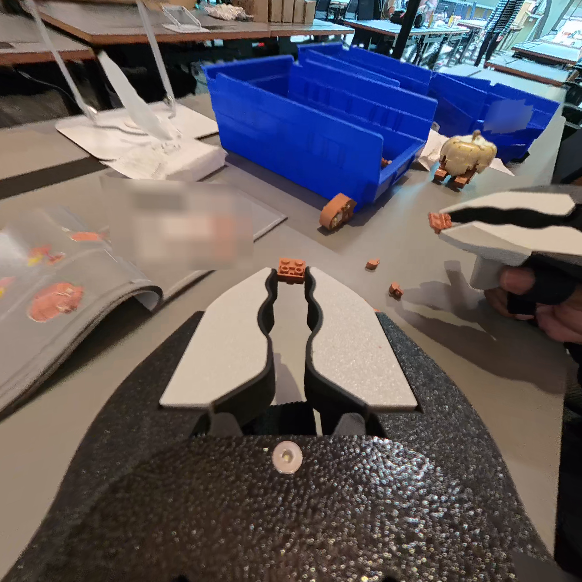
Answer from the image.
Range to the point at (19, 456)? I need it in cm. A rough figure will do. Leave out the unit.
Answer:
15
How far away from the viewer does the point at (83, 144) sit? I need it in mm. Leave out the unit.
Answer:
366
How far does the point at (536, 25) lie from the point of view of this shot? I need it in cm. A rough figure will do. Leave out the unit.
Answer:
373
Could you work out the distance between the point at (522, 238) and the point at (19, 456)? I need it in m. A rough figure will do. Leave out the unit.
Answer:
0.35
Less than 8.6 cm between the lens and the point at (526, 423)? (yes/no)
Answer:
no
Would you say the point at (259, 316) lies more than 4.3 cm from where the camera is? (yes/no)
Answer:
yes
